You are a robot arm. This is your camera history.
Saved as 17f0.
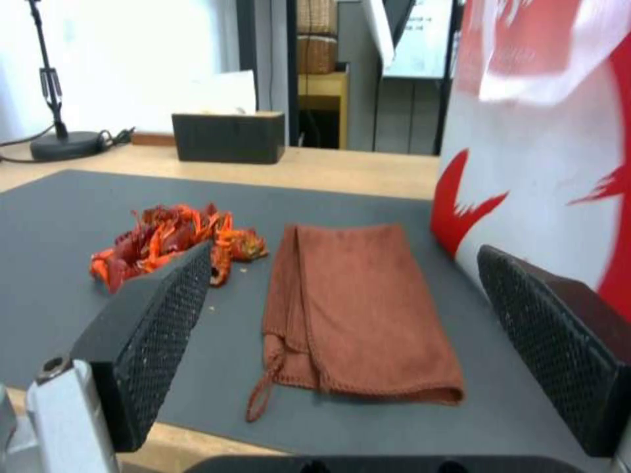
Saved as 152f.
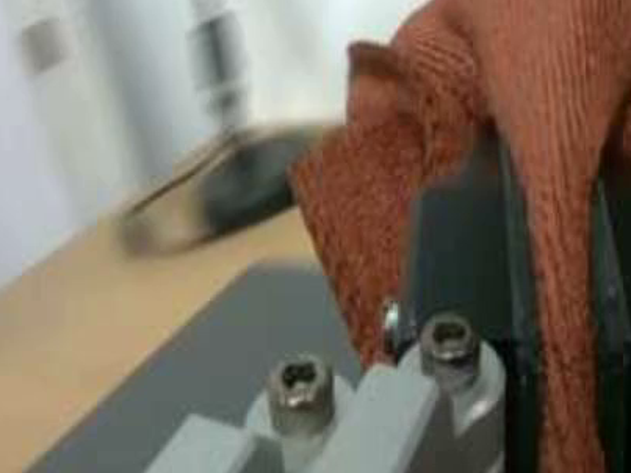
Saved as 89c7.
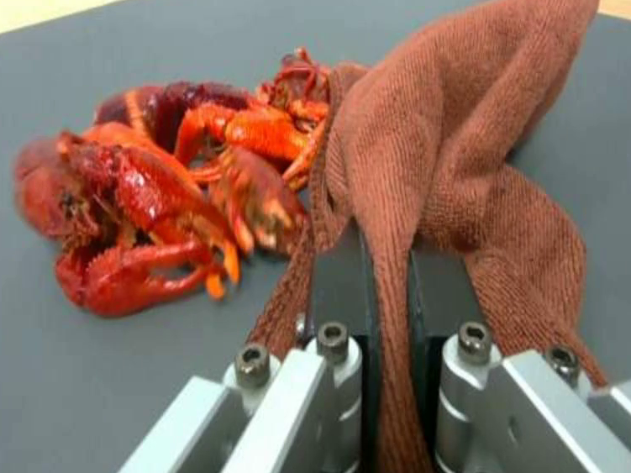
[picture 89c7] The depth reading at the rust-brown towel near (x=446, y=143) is 0.143 m.
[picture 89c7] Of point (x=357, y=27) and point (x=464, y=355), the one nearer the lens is point (x=464, y=355).
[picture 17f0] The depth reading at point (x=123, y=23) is 0.797 m.
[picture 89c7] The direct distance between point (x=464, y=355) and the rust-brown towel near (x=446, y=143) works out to 0.075 m.
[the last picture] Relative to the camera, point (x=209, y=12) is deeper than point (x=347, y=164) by 0.204 m.
